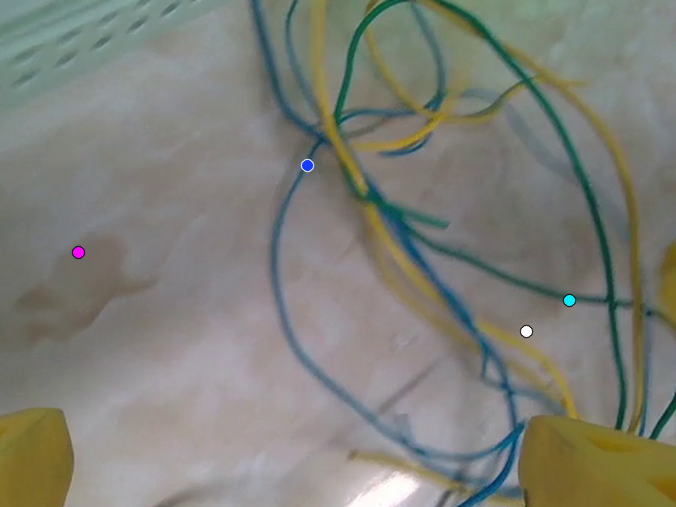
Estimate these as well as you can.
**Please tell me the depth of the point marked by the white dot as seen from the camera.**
11 in

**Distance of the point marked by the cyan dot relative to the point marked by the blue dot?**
6 in

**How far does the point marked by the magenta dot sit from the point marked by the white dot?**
8 in

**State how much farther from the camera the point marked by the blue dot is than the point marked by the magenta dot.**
2 in

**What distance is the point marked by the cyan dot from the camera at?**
11 in

